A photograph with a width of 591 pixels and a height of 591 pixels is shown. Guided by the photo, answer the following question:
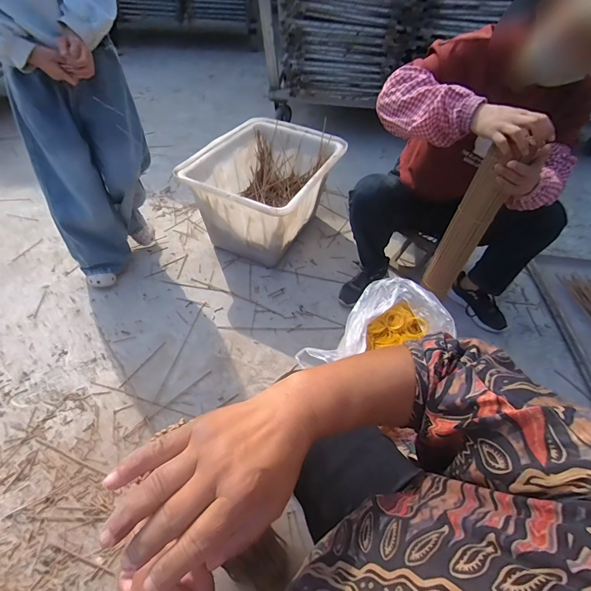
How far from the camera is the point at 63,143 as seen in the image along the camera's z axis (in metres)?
0.905

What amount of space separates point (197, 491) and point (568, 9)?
1105 millimetres

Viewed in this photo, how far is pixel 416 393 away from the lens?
314mm

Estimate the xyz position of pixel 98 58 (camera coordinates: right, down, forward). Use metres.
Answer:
(-0.496, -0.598, 0.860)

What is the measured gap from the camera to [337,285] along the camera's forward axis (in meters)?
1.235

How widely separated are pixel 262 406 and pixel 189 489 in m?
0.072

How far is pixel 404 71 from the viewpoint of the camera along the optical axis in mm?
766

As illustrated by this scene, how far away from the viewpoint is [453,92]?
26.77 inches

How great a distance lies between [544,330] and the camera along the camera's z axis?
3.787 feet

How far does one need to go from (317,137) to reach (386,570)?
4.505 feet

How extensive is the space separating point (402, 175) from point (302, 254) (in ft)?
1.536

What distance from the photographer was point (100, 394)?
0.931 metres

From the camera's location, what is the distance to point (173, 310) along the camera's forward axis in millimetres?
1126

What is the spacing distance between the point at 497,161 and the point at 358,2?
4.516 ft

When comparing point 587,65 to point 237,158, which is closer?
point 587,65

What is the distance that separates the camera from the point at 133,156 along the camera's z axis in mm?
980

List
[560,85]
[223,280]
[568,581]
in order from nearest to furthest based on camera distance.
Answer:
[568,581] < [560,85] < [223,280]

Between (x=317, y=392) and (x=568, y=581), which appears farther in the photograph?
(x=317, y=392)

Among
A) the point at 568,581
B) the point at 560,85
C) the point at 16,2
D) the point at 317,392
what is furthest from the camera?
the point at 560,85

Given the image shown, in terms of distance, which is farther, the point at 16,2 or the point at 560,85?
the point at 560,85

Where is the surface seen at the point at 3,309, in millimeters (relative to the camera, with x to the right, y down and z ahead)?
(-930, 44, 1086)

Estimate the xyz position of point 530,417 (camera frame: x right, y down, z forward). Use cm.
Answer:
(15.8, 8.2, 23.0)

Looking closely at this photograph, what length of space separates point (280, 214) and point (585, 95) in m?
0.778
